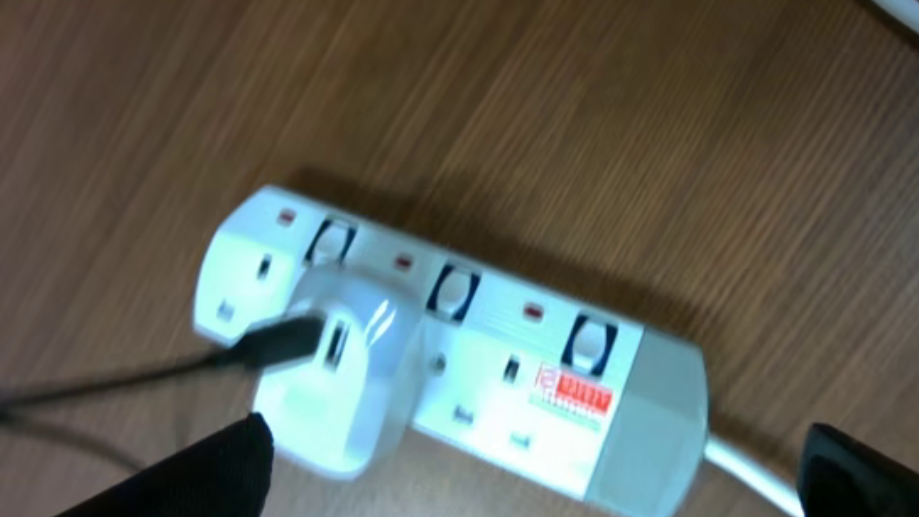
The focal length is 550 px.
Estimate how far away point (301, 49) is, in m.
0.247
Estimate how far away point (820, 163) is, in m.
0.203
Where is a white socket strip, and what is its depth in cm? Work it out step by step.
Position in the image: (565, 391)
Opposite edges: (423, 431), (489, 266)
Apparent size = sqrt((489 - 423)^2 + (431 - 266)^2) = 178 px
Physical size ≈ 6.7 cm
Depth = focal length * physical size / apparent size = 550 * 6.7 / 178 = 20.7 cm
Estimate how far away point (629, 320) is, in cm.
21.6
